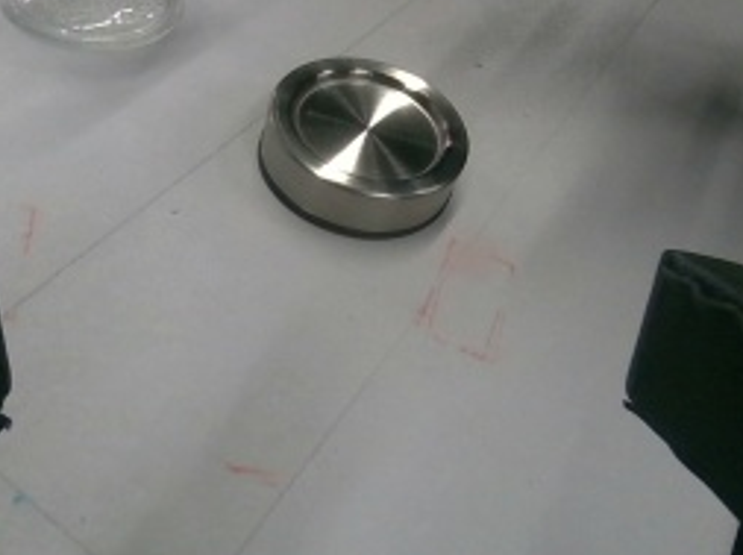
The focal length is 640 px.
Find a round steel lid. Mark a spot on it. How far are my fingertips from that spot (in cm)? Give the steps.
Where the fingertips would meet: pixel (307, 301), depth ≈ 10.8 cm
Round steel lid: pixel (362, 151), depth ≈ 21.4 cm
Ahead = object depth − fingertip depth = 21.4 − 10.8 = 10.6 cm
Right of the fingertips ≈ 2.3 cm
Down from the fingertips ≈ -5.5 cm
Distance = √(ahead² + right² + down²) = √(10.6² + 2.3² + (-5.5)²) = 12.2 cm
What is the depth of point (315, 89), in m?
0.227
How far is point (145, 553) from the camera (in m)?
0.152
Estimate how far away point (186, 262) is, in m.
0.200
